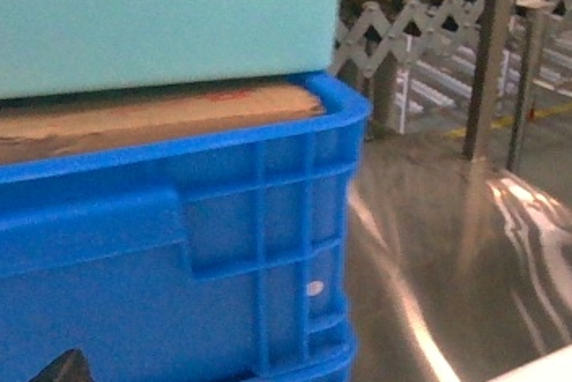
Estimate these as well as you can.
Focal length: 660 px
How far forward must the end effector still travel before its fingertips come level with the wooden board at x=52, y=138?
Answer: 23.6 centimeters.
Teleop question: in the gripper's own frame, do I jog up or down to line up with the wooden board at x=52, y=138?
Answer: Down.
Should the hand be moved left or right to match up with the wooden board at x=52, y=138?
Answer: Left.
